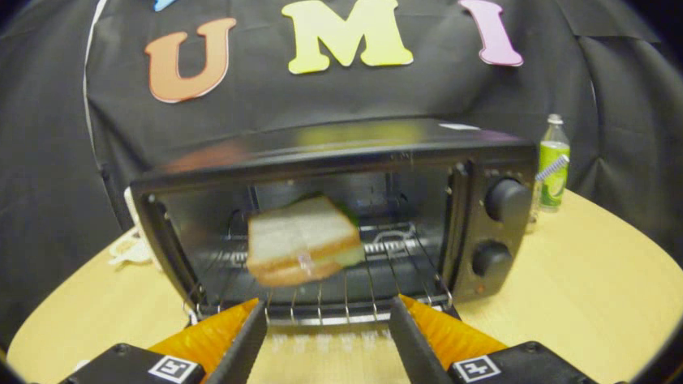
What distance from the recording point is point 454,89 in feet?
1.893

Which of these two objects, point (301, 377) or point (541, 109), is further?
point (541, 109)

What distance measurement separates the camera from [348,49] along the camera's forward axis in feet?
1.881

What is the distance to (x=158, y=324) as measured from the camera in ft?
0.700

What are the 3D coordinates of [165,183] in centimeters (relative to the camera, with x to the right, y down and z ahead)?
(-13.3, -0.9, 16.6)

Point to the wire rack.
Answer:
[324, 303]

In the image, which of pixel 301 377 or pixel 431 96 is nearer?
pixel 301 377

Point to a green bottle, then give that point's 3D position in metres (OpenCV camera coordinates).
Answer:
(552, 165), at (0.292, -0.045, 0.269)

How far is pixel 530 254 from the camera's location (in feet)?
0.877

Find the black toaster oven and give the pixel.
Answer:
(372,149)

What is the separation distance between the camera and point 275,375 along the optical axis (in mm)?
163

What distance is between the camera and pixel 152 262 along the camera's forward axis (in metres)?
0.344

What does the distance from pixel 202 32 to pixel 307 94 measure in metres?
0.429

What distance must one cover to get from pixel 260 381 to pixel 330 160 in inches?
8.52

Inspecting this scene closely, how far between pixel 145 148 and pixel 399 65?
2.497 ft

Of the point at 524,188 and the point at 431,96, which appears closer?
the point at 524,188

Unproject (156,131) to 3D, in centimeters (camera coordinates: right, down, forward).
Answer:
(-53.5, -21.0, 60.0)

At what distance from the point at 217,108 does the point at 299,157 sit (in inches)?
22.88

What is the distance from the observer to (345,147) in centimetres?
17.0

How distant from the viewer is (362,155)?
0.161 metres
